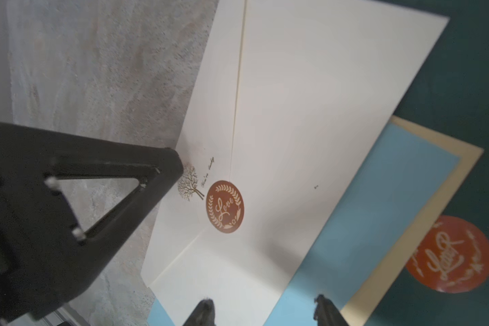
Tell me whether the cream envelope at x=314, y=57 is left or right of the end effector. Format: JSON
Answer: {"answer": "right"}
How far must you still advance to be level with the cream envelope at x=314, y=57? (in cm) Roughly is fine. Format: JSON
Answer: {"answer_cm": 7}
